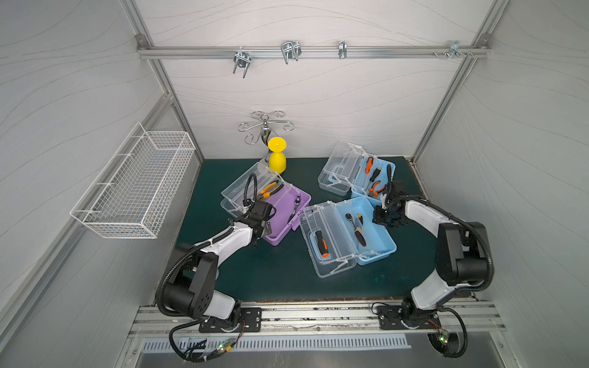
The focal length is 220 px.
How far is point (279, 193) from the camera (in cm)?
98.8
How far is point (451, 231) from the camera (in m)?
0.491
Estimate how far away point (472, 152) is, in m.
0.875
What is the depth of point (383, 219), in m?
0.851
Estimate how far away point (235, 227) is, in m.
0.604
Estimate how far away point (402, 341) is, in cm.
71.6
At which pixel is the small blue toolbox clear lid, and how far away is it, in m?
(340, 174), 1.038 m
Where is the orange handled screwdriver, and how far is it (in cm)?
(370, 161), 110.6 cm
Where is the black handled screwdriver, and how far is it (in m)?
(376, 173), 1.160 m
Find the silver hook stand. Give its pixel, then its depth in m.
(263, 129), 0.965 m
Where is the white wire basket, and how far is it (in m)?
(142, 179), 0.732 m
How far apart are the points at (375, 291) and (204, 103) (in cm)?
105.7
